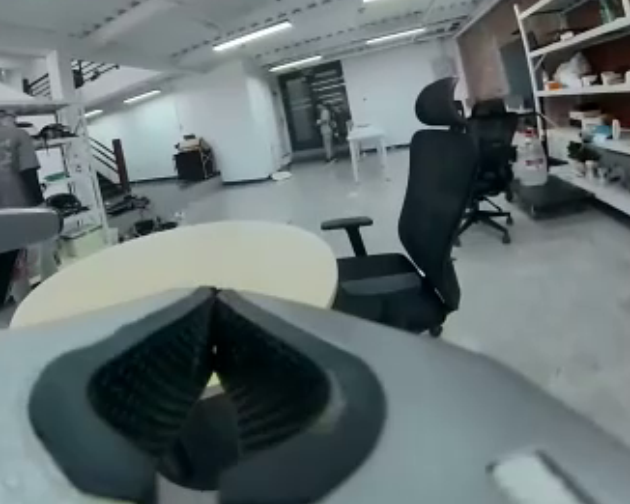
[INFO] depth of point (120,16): 192 cm
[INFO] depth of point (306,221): 332 cm
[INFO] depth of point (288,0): 280 cm
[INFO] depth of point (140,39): 265 cm
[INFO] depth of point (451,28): 434 cm
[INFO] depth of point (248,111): 439 cm
